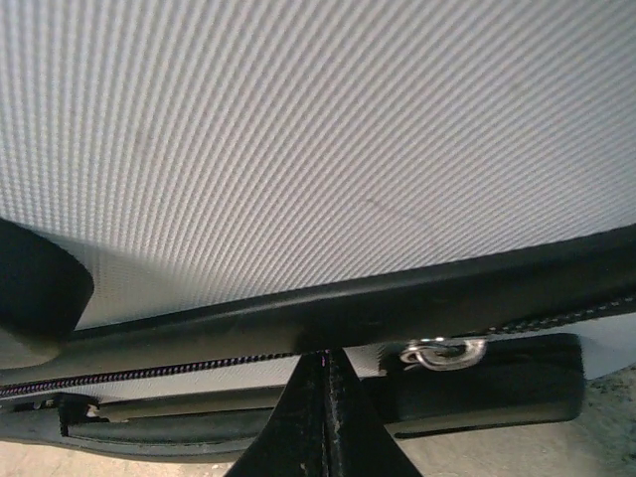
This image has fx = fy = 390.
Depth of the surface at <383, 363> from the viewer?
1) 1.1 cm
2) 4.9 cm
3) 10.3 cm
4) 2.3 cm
3)
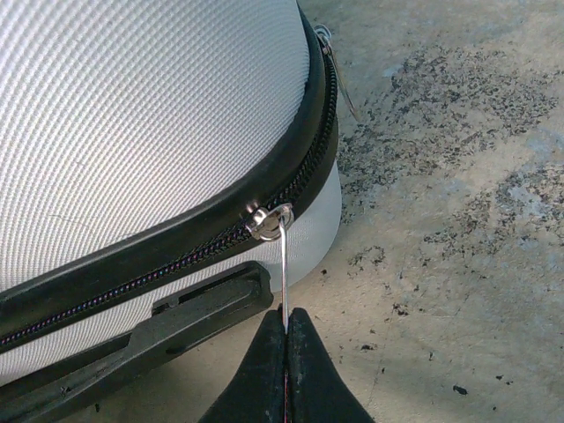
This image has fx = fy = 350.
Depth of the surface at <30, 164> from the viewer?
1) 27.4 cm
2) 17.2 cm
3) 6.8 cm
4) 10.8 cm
3)
